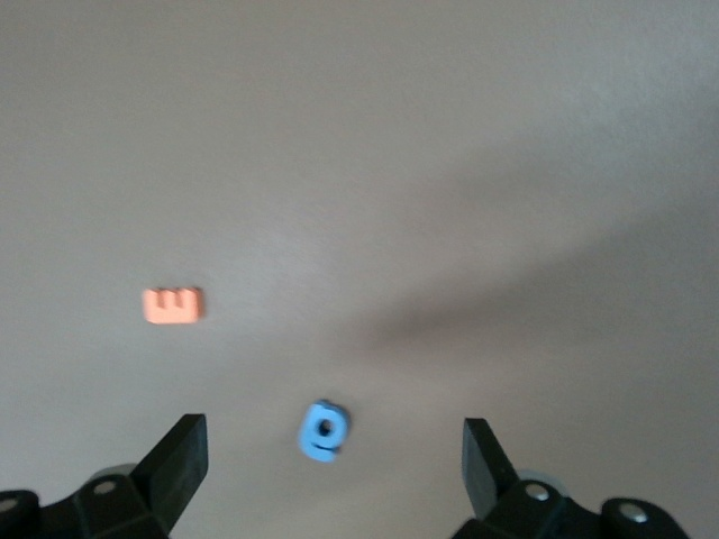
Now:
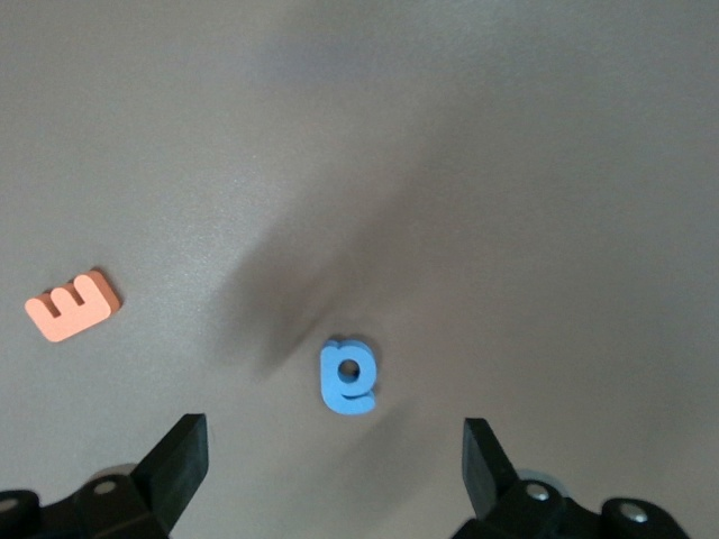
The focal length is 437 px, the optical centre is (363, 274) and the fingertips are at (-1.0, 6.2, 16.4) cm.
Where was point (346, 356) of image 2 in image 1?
[327, 417]
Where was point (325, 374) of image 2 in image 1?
[307, 422]
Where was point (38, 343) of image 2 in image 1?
[139, 318]
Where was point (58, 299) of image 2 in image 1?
[165, 297]
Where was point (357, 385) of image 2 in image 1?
[326, 440]
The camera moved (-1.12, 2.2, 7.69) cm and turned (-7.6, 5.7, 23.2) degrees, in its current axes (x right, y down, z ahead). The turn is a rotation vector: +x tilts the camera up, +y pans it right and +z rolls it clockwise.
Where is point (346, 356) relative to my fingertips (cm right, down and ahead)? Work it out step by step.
Same point in image 1: (327, 417)
Lens distortion: small
Corrected for the turn = (327, 417) rotated by (7.6, -5.7, -23.2) degrees = (332, 368)
Disparity in x = 332 − 346 = -14 px
Pixels from centre = 332 − 363 = -31 px
Depth = (focal length × move right − pixels from centre × move ahead) ÷ disparity = (437 × (-1.12) − (-31) × 7.69) ÷ (-14) = (-489.44 − (-238.39)) ÷ (-14) = -251.05 ÷ (-14) = 17.9 cm
Right of the camera = (x − centre x) × depth ÷ focal length = (346 − 363) × 17.9 ÷ 437 = -0.7 cm
Down from the camera = (y − centre y) × depth ÷ focal length = (356 − 274) × 17.9 ÷ 437 = 3.4 cm
From the fingertips = (right, down, depth) − fingertips = (-0.7, 3.4, 17.9) − (-1.0, 6.2, 16.4) = (0.3, -2.8, 1.5) cm
If I closed now, would that point be between the fingertips? no
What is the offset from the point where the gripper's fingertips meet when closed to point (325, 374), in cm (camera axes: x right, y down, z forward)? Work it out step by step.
Same point in image 1: (307, 422)
Lens distortion: small
Corrected for the turn = (307, 422) rotated by (7.6, -5.7, -23.2) degrees = (317, 381)
Disparity in x = 317 − 325 = -8 px, too small to triangulate
Depth by eye ≈ 18.6 cm
Right of the camera = (x − centre x) × depth ÷ focal length = (325 − 363) × 18.6 ÷ 437 = -1.6 cm
Down from the camera = (y − centre y) × depth ÷ focal length = (374 − 274) × 18.6 ÷ 437 = 4.3 cm
From the fingertips = (right, down, depth) − fingertips = (-1.6, 4.3, 18.6) − (-1.0, 6.2, 16.4) = (-0.6, -1.9, 2.2) cm
If I closed now, would that point be between the fingertips? no
